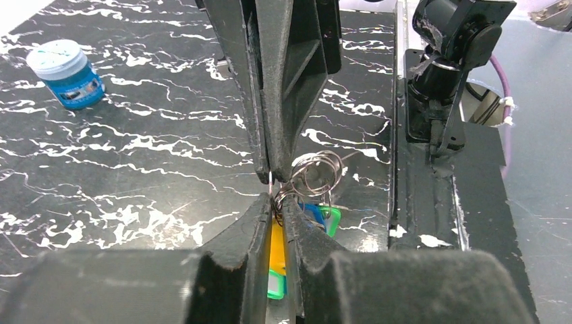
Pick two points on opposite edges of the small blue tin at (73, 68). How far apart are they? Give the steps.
Actual size ≈ 6.4 cm
Endpoints: (50, 89), (86, 57)
Apparent size = √((86 - 50)² + (89 - 57)²) = 48 px
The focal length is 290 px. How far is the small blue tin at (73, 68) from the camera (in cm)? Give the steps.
Depth = focal length · actual size / apparent size = 290 · 6.4 / 48 = 38.7 cm
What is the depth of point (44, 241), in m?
0.297
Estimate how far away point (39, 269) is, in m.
0.032
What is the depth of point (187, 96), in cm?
42.7
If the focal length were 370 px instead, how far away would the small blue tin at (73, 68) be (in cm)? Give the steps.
Depth = focal length · actual size / apparent size = 370 · 6.4 / 48 = 49.3 cm
